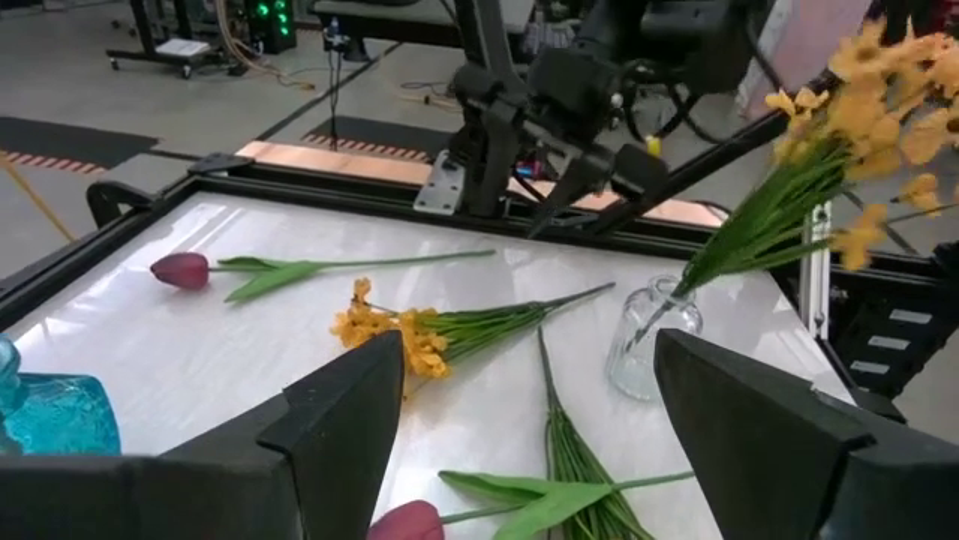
What's the straight-line gap from fingertip to the dark tulip near (182, 269) (cm)? Round it. Leave out the unit. 45
how much sideways and how much vertical for the gripper to target the stem near (454, 518)
(Unit: cm) Round it. Leave out the unit. Count right and down as positive. -3, 19
Looking down the gripper's axis, how far ahead of the tips is the stem near (454, 518) (cm)? Round it. Leave out the unit. 14
